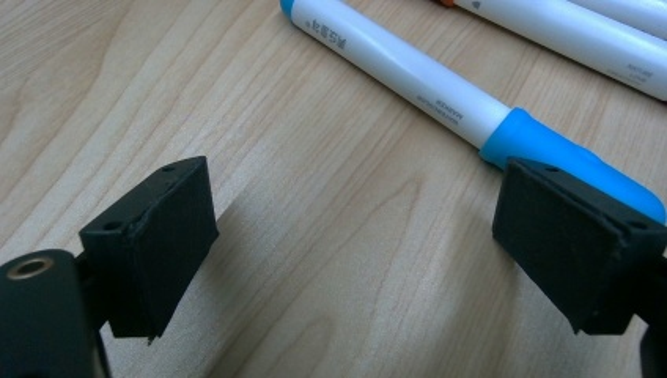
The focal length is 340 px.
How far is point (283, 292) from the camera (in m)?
0.09
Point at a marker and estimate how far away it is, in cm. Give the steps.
Position in the image: (499, 129)
Edge pixels: (458, 134), (484, 91)
Size in pixels = sqrt((484 - 458)^2 + (134 - 91)^2) = 50 px
Physical size ≈ 1.5 cm
Distance from the camera = focal length * physical size / size in pixels = 340 * 1.5 / 50 = 10.2 cm
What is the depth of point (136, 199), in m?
0.06
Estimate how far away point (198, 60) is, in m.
0.12
